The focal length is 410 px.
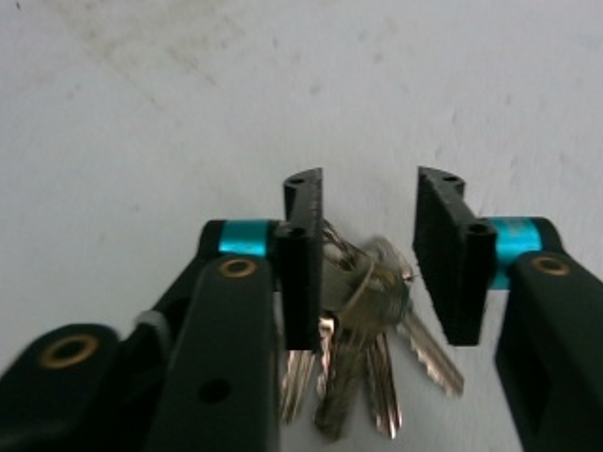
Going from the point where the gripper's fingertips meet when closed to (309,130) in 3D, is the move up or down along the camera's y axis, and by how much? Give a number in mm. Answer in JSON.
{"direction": "up", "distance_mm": 42}

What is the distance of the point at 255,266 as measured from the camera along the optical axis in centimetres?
7.5

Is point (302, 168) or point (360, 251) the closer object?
point (360, 251)

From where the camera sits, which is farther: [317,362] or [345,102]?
[345,102]

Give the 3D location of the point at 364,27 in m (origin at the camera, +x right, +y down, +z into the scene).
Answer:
(0.028, -0.088, 0.179)

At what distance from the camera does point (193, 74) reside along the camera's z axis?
16.9 centimetres

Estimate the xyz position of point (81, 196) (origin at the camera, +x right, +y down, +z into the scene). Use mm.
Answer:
(-74, -10, 146)

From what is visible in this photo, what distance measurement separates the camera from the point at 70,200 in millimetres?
145

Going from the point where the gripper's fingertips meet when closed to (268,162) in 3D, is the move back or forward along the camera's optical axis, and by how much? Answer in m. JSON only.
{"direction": "forward", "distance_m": 0.038}

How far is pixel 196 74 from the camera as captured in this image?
169 millimetres

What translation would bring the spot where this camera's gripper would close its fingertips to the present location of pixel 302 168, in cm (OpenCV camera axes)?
(-1.8, -2.7, 3.6)

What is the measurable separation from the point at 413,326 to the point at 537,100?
112 millimetres

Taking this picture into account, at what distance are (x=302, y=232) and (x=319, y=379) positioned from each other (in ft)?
0.147

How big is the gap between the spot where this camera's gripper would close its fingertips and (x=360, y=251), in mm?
11

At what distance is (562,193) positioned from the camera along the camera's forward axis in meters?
0.139

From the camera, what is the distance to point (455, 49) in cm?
17.2

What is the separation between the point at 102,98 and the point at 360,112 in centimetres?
10.0

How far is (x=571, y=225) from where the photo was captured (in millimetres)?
134

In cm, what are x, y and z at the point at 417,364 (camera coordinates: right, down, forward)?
(3.4, 4.0, 11.7)

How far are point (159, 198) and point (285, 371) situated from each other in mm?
75

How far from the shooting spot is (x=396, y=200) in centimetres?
14.0

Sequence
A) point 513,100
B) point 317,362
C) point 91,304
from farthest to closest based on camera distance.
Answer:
point 513,100 → point 91,304 → point 317,362

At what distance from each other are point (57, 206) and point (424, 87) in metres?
0.142

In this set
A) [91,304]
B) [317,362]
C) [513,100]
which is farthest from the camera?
[513,100]

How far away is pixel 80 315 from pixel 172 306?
6.7 cm

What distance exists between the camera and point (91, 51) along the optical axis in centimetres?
17.6
